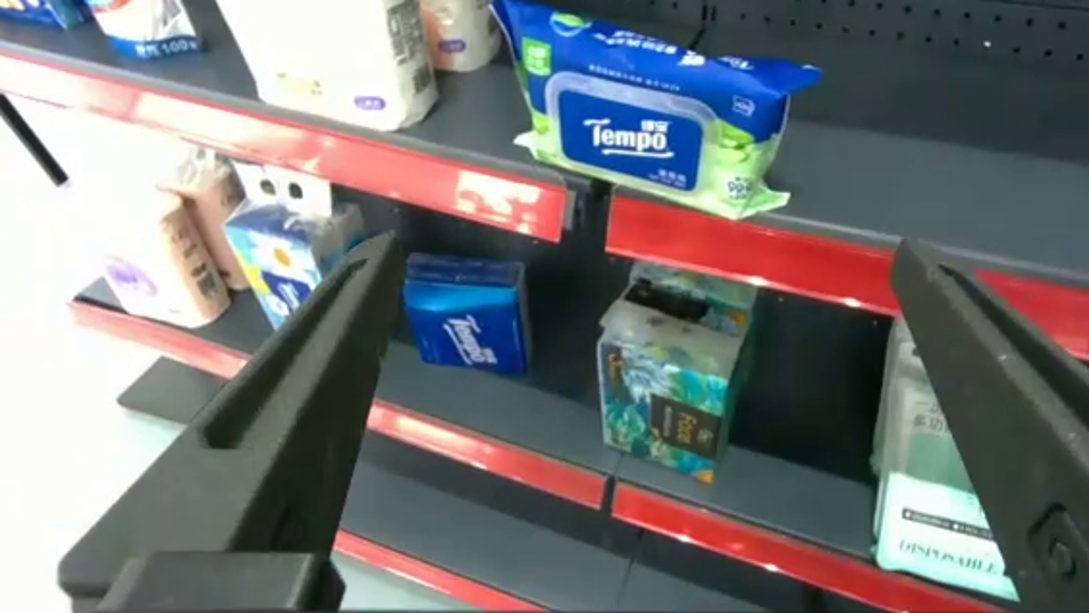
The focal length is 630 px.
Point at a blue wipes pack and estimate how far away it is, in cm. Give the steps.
Position in the image: (652, 112)
Edge pixels: (520, 83), (779, 143)
Size in pixels = sqrt((779 - 520)**2 + (143 - 83)**2) = 266 px
Physical size ~ 17.2 cm
Depth = focal length * physical size / size in pixels = 630 * 17.2 / 266 = 40.7 cm
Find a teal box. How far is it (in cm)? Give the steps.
Position in the image: (667, 382)
Edge pixels: (598, 347), (734, 386)
Size in pixels = sqrt((734 - 598)**2 + (386 - 347)**2) = 141 px
Physical size ~ 13.8 cm
Depth = focal length * physical size / size in pixels = 630 * 13.8 / 141 = 61.7 cm
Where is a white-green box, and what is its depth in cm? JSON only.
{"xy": [945, 488], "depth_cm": 63.3}
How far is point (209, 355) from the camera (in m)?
0.96
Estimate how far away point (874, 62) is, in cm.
57.5
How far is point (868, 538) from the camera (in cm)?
66.4
